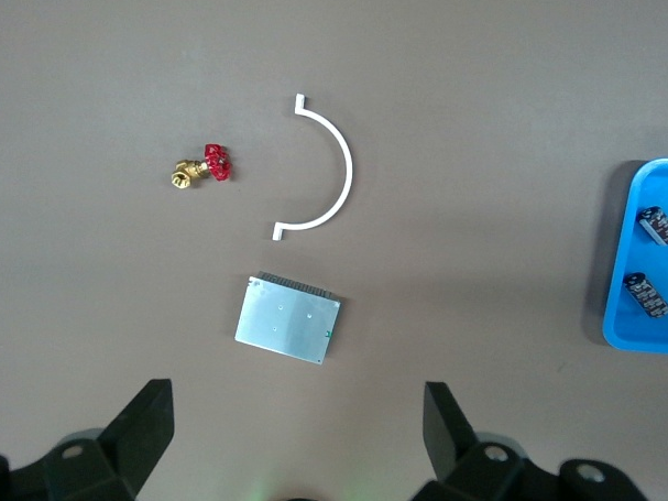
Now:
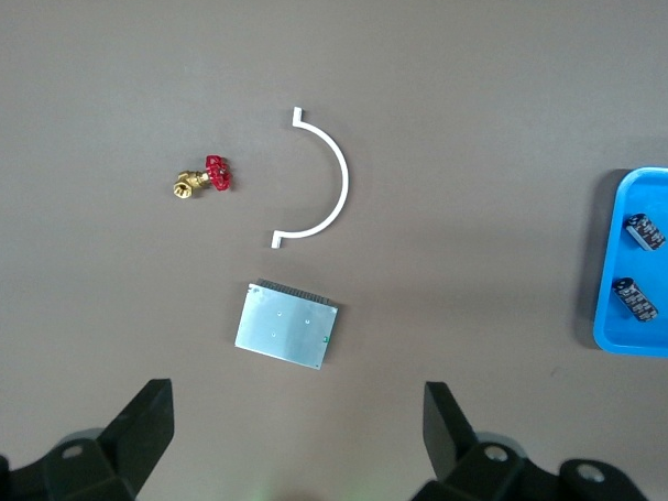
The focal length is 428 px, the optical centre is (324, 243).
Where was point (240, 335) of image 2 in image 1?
[240, 329]
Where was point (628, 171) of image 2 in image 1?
[644, 162]
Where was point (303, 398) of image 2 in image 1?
[304, 392]
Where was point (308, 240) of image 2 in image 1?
[311, 232]
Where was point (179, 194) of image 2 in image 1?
[178, 184]
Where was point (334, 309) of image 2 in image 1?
[336, 303]
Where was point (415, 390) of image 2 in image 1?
[417, 387]
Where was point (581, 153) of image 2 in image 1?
[594, 143]
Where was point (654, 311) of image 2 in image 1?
[666, 307]
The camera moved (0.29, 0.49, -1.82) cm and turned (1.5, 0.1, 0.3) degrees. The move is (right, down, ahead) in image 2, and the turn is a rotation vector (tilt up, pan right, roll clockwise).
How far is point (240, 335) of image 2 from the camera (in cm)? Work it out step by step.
Match in image 1: (240, 329)
Lens distortion: small
Corrected for the turn = (240, 329) rotated by (-1.5, -0.1, -0.3) degrees = (239, 341)
Parallax in y = 341 - 335 = 6 px, too small to triangulate
Depth by eye: about 61.9 cm
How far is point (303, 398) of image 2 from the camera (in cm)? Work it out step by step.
Match in image 1: (304, 392)
Lens distortion: small
Corrected for the turn = (304, 392) rotated by (-1.5, -0.1, -0.3) degrees = (304, 405)
Parallax in y = 405 - 398 = 7 px, too small to triangulate
Depth by eye: about 66.7 cm
